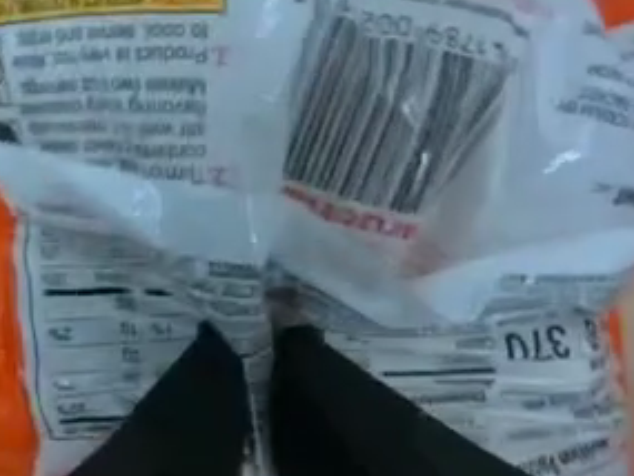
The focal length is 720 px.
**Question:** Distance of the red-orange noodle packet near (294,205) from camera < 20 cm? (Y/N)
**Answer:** Y

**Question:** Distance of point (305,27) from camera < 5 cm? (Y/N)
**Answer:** N

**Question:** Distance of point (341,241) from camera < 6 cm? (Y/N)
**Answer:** N

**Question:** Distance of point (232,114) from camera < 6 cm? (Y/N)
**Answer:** N

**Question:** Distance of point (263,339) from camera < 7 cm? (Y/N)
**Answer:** N

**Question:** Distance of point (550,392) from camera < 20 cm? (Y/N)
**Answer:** Y

